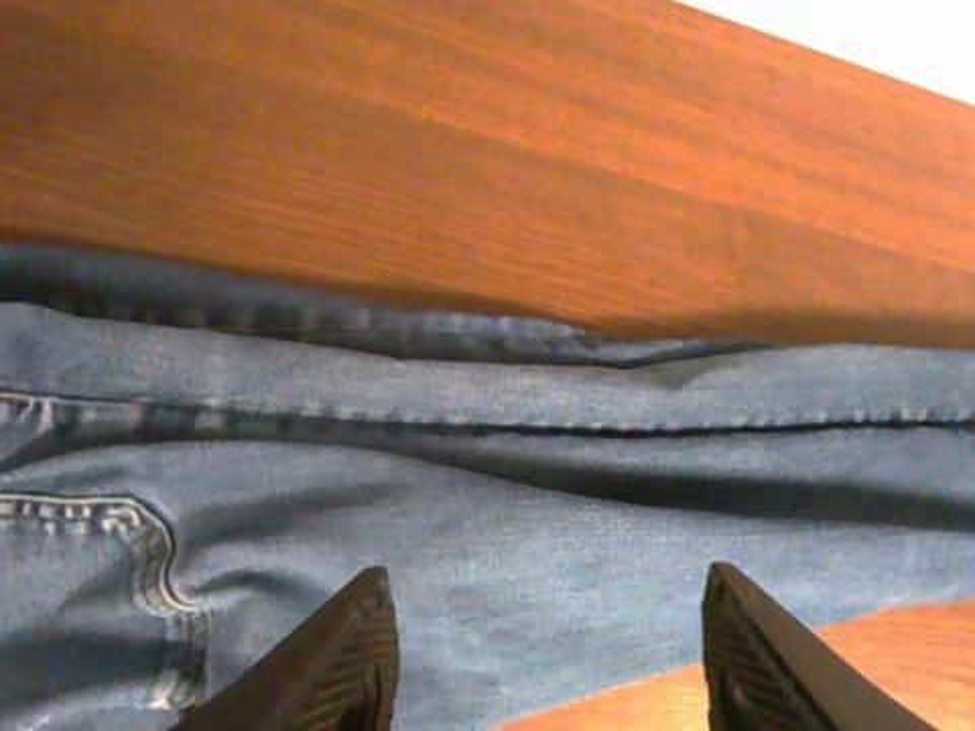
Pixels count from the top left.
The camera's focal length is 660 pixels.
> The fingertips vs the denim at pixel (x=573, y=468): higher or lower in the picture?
lower
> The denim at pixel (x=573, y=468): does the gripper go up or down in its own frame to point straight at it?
down
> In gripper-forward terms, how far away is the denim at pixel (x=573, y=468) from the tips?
19.7 cm
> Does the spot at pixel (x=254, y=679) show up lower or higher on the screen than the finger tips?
lower
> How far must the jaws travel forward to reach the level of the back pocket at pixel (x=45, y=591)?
11.7 cm
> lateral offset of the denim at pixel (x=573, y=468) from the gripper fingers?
right by 1.0 cm
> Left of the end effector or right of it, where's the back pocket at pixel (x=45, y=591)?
left
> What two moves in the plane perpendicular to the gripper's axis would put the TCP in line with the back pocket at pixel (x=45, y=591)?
left by 19.7 cm, down by 11.7 cm
